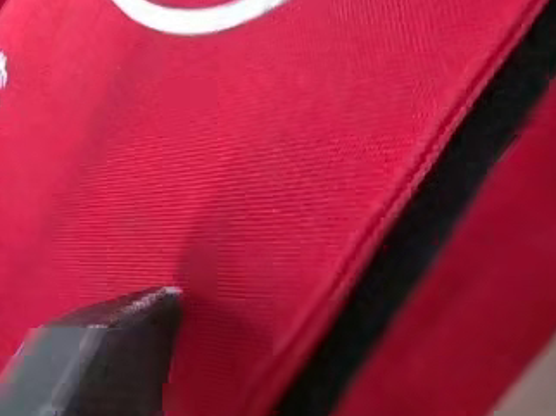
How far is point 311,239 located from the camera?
88 mm

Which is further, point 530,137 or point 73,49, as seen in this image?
point 73,49

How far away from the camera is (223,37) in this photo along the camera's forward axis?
0.111 meters

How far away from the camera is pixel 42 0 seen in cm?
15.5

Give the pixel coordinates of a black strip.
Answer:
(467,189)

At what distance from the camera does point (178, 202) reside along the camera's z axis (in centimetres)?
10.7

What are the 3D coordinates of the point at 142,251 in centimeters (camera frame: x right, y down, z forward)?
(-2.2, 0.7, 11.1)

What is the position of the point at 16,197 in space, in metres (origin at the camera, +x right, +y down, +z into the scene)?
(-0.052, -0.002, 0.140)

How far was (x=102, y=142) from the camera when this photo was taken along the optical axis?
0.410ft

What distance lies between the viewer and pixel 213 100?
0.108m

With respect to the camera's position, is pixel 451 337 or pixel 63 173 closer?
pixel 451 337

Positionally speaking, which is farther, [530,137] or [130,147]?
[130,147]

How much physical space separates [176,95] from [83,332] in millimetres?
50

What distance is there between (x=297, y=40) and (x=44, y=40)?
7.2cm

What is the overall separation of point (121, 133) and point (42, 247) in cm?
2.8

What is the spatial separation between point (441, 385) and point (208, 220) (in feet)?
0.137

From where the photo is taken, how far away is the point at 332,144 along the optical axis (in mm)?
91

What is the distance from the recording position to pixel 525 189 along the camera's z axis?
90 mm
